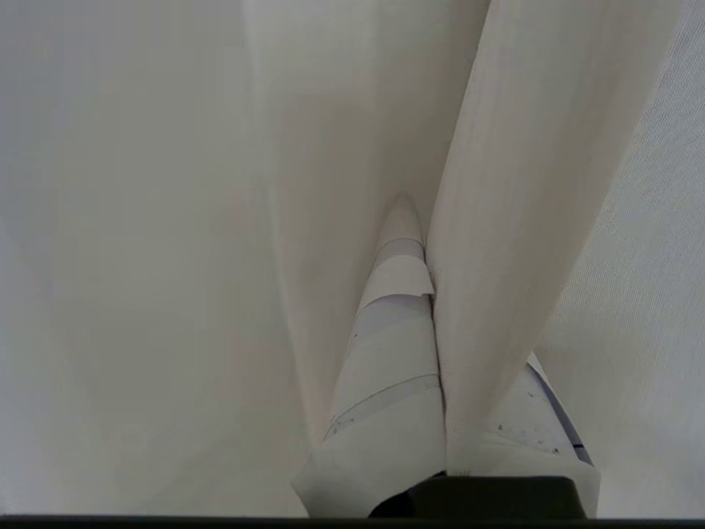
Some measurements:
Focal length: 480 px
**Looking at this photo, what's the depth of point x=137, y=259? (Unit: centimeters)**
around 36.8cm

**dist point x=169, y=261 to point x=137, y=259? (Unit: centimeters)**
around 2.4cm

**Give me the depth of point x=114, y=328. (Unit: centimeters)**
around 38.8cm

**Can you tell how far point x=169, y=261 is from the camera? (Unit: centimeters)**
around 36.6cm

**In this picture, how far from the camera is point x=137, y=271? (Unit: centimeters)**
around 37.5cm

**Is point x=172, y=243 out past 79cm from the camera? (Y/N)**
N

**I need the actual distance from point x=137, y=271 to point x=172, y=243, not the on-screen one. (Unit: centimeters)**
around 4.2cm

